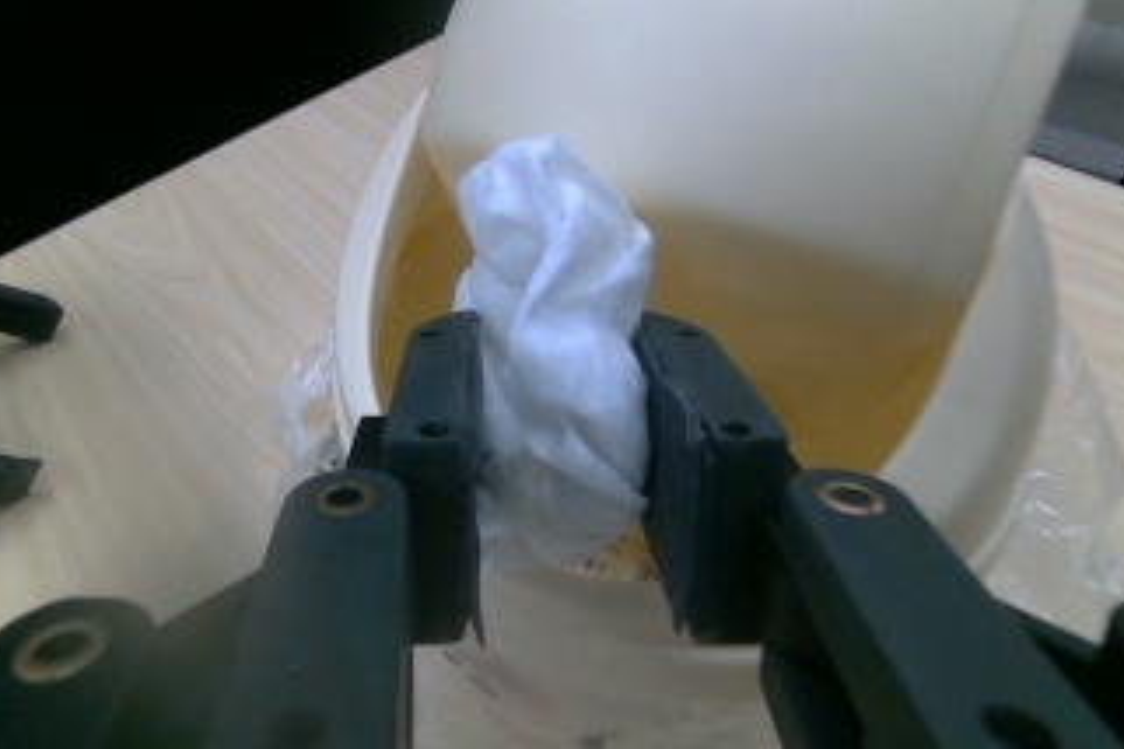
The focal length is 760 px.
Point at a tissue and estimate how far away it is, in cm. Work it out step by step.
Pixel: (554, 281)
Opposite edges: (553, 138), (553, 565)
Span in pixels = 565 - 138 = 427 px
Physical span ~ 5.1 cm
Distance = focal length * physical span / span in pixels = 760 * 5.1 / 427 = 9.1 cm
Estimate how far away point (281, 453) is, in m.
0.315
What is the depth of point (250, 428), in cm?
32.7
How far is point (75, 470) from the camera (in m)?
0.323
